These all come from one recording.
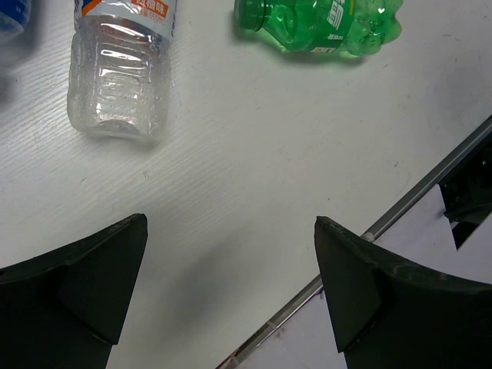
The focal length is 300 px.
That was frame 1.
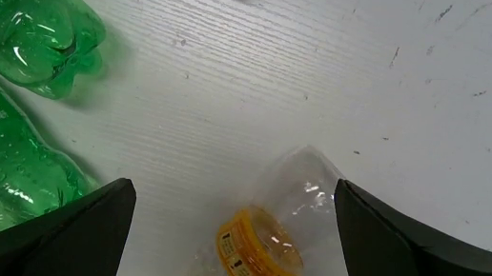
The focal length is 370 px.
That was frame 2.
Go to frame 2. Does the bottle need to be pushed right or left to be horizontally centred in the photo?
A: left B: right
B: right
